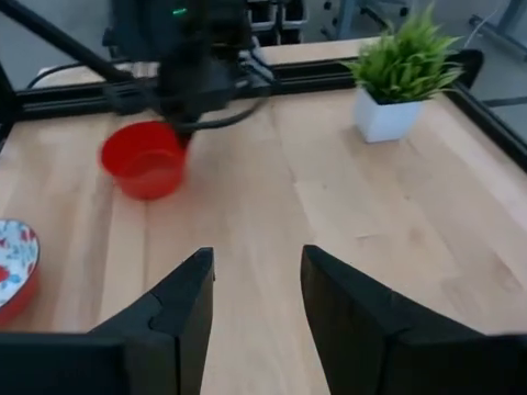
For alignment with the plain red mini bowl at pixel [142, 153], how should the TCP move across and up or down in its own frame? Left: 120 millimetres, down: 57 millimetres.
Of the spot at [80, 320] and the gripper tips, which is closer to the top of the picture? The gripper tips.
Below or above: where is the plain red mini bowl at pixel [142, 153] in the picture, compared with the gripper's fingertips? Above.
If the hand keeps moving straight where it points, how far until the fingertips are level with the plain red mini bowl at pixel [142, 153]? About 388 millimetres.
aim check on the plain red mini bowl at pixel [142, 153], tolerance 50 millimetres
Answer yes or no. No.
